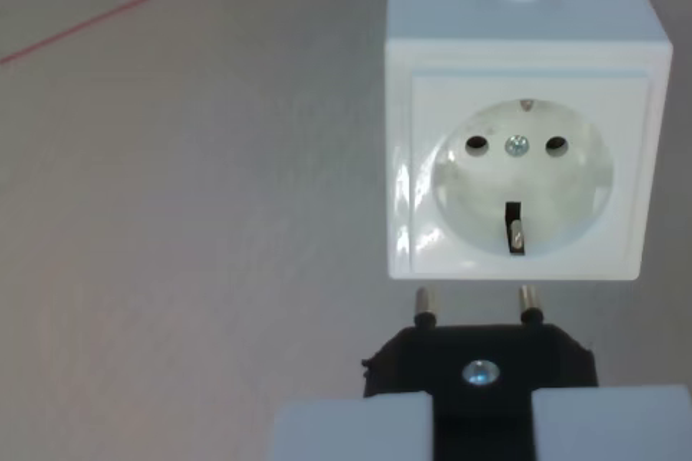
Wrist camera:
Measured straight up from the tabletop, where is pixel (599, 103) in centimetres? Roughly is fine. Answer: 5
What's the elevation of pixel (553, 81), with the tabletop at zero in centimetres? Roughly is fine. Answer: 5
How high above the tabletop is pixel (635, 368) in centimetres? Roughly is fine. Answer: 0
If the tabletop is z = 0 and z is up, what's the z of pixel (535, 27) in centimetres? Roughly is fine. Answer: 4
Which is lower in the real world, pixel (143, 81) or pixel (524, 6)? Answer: pixel (143, 81)
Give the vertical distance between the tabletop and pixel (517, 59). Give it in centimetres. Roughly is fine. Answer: 5
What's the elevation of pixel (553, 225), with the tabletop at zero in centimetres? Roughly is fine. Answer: 4
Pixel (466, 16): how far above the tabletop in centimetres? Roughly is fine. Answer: 3
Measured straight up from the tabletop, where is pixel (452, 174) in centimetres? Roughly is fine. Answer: 4
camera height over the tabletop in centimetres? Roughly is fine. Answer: 22
